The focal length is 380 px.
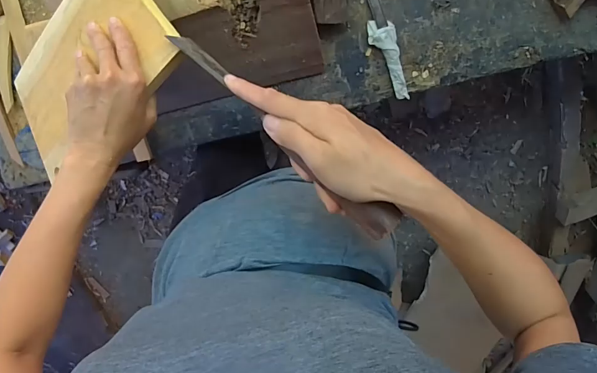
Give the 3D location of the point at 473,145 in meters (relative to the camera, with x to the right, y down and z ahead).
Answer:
(0.658, -0.131, 1.303)

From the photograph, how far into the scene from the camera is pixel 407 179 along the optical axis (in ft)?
0.899

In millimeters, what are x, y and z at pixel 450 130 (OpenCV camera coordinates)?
(551, -181, 1272)

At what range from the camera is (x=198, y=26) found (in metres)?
0.417

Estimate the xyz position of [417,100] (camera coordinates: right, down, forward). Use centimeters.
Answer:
(40.3, -26.5, 119.3)

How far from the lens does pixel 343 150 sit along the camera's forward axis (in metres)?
0.272

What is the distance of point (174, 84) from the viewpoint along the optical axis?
0.588 m

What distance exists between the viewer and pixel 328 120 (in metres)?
0.282

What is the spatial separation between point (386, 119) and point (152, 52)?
1010 mm

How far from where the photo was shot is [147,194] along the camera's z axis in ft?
4.755

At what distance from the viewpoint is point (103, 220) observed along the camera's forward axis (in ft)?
4.829

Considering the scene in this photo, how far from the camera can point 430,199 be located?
0.275 metres

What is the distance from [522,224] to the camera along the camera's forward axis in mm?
1464
